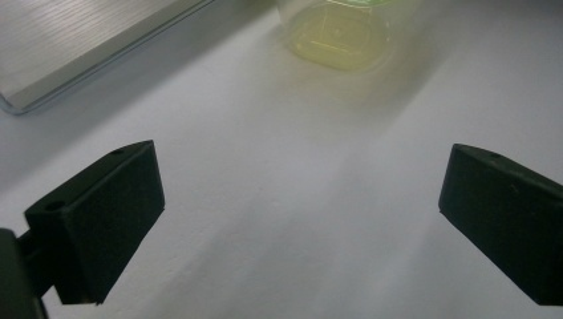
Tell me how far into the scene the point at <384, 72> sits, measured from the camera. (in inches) That's 7.2 in.
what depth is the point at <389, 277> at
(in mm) The depth is 124 mm.
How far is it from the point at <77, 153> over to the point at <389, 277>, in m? ~0.169 m
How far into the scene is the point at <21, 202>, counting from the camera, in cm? 14.1 cm.
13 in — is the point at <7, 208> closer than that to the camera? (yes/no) yes
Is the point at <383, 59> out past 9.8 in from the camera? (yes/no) no
